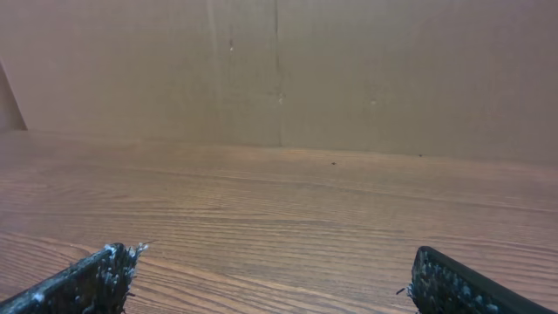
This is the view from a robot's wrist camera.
What's the camera's distance to the point at 181,210? Reply in plain English.
In camera coordinates, the point at 181,210 has a depth of 44.8 centimeters.

Can you tell how far the point at 234,205 is from the camera? Reply in plain English.
The point at 234,205 lies at roughly 45.3 centimeters from the camera.

From the camera's point of view, how much farther is the point at 227,158 than the point at 103,295? Reply in plain English.
Measured from the camera, the point at 227,158 sits behind the point at 103,295 by 53.8 centimeters.

Tell me the distance from the viewpoint to the point at 87,146. Reply in plain English.
Measured from the camera, the point at 87,146 is 71.9 centimeters away.

How far does the point at 103,295 sit from the point at 227,158? Reply in plain English.
Going straight from the point at 227,158 to the point at 103,295 covers 54.2 centimeters.

what is distance of the point at 56,215 to the camera
Reply in plain English.
The distance between the lens and the point at 56,215 is 45.1 centimeters.

